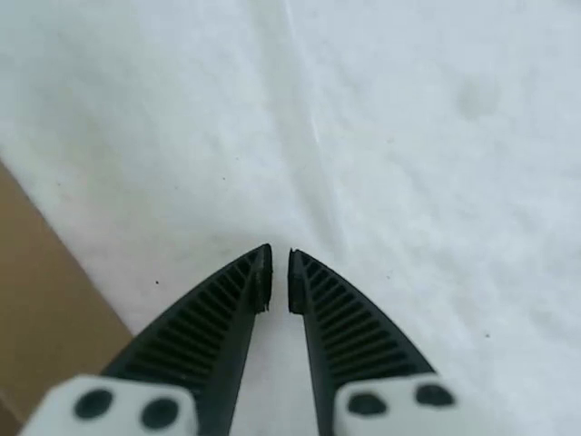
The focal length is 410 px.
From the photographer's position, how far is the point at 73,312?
134mm

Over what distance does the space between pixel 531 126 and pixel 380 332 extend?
74 mm

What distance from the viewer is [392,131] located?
0.124 m

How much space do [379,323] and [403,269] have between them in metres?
0.038

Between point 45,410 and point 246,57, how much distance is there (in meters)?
0.103

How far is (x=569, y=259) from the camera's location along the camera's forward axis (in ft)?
0.408

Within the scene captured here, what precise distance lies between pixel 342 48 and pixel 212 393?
0.322 ft

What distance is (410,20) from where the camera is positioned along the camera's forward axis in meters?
0.117

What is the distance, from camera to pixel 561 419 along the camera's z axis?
136 mm

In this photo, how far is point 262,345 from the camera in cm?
14.8

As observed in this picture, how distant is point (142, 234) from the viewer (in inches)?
5.69

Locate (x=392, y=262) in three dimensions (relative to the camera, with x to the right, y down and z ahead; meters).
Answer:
(0.035, 0.016, 0.134)

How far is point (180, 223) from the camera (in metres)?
0.142

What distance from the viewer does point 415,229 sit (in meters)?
0.130

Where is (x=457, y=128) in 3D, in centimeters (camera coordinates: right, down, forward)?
(5.1, -2.5, 12.1)

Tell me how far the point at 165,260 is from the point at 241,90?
2.52 inches

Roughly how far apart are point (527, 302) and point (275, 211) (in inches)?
3.32

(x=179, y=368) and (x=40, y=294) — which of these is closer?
(x=179, y=368)

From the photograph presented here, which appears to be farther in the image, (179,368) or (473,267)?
(473,267)

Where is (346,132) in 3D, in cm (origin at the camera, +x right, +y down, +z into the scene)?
(1.9, -2.5, 12.6)

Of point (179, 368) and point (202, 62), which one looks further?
point (202, 62)
